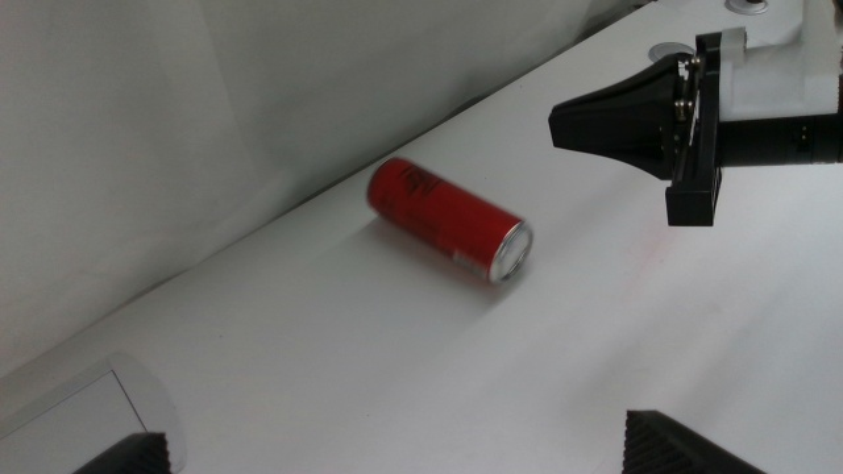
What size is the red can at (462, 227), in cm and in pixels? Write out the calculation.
True span: about 13.8 cm
Edge pixels: (370, 180), (523, 259)
Span in pixels = sqrt((523 - 370)^2 + (259 - 180)^2) = 172 px
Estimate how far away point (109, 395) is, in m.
0.443
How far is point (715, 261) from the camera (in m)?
0.452
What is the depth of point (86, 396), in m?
0.444
